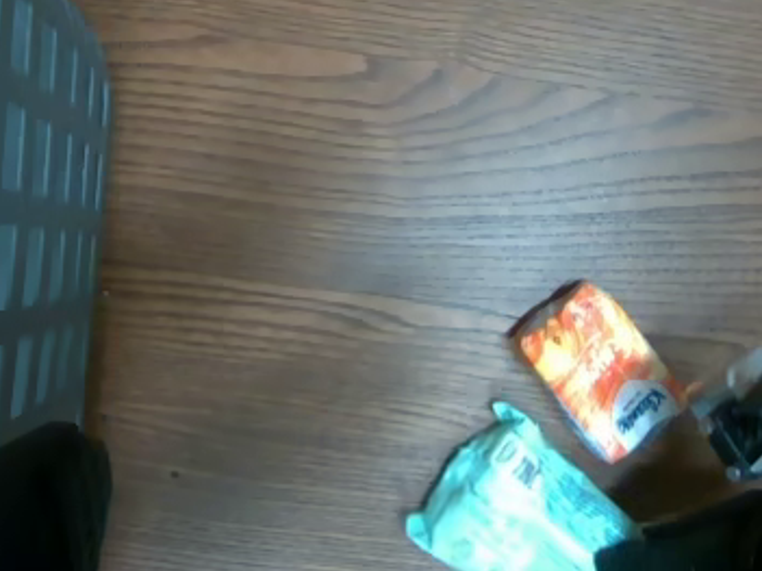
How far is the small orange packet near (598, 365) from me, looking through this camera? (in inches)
13.3 inches.
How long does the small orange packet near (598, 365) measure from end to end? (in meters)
0.080 meters.
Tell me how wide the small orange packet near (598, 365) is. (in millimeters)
50 millimeters.
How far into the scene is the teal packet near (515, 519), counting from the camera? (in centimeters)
33.4 centimeters.
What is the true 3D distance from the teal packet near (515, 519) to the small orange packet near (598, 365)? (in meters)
0.083 meters.
